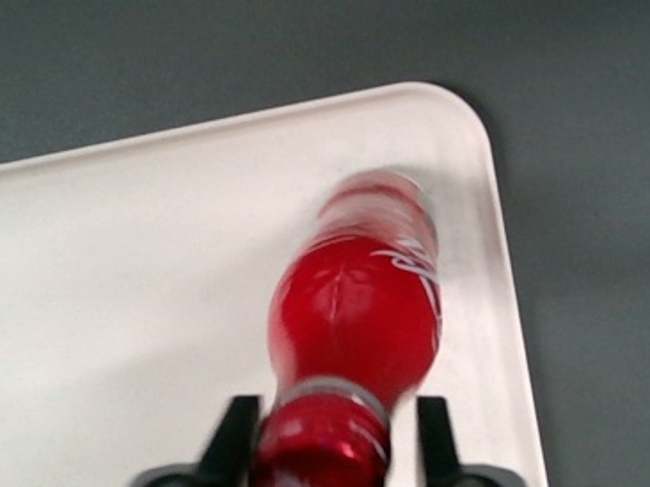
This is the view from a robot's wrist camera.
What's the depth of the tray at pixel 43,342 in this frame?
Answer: 34.7 cm
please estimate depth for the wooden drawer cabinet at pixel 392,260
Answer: I can't see the wooden drawer cabinet here.
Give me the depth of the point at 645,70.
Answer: 28.5 cm
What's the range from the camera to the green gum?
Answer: I can't find the green gum in this picture.
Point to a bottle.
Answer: 348,338
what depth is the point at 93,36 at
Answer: 31.2 cm
